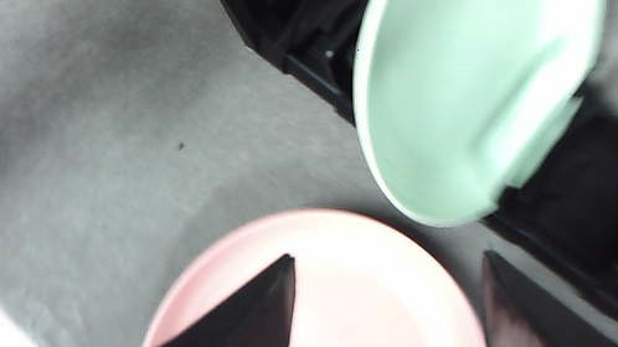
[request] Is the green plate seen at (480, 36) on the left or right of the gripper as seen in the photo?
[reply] right
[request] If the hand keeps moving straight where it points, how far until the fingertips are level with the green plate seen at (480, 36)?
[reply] 23.2 cm
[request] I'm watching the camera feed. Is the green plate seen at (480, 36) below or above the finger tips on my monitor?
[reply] above
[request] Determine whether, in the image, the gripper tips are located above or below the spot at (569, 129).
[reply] below
